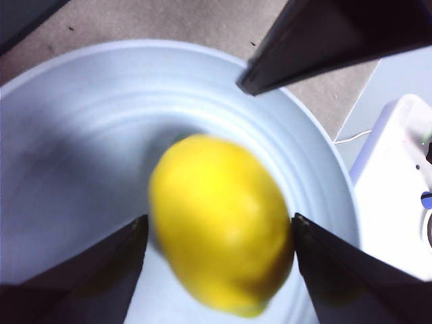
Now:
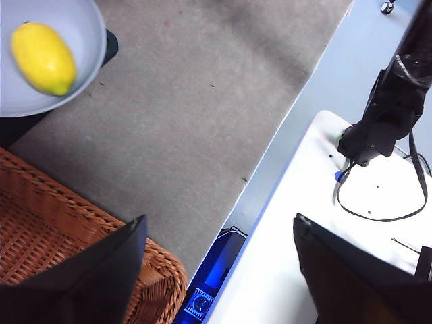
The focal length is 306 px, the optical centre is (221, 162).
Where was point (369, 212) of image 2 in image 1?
out of view
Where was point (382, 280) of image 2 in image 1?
on the gripper
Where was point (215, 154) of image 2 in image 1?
hidden
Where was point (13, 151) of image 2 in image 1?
out of view
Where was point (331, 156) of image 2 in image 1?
[417, 167]
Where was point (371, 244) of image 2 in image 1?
out of view
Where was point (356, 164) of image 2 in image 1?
out of view
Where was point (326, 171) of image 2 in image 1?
[409, 191]
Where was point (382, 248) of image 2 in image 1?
out of view
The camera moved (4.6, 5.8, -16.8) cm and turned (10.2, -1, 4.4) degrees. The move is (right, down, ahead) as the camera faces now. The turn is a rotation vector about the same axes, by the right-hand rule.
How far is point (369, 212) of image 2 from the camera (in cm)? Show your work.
Match in image 1: out of view, so can't triangulate
Estimated depth ~ 48.2 cm
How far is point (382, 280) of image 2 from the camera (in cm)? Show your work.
Match in image 1: it moves with the camera, so can't triangulate
Estimated depth ~ 7.9 cm
